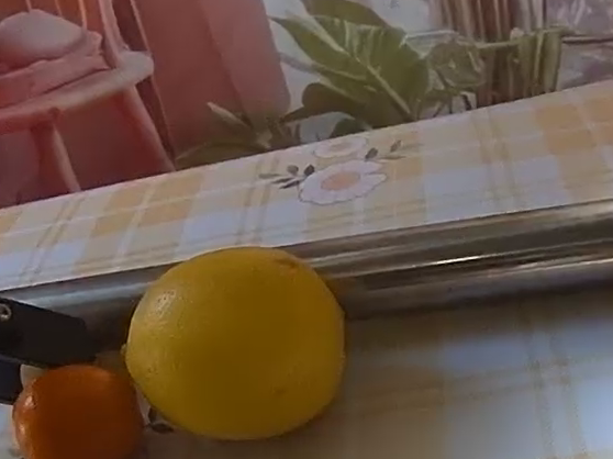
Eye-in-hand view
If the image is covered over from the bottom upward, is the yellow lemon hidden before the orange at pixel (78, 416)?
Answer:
no
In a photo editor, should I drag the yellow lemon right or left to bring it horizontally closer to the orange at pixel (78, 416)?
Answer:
left
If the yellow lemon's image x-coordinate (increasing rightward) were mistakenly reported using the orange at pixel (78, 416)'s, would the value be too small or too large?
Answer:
too small
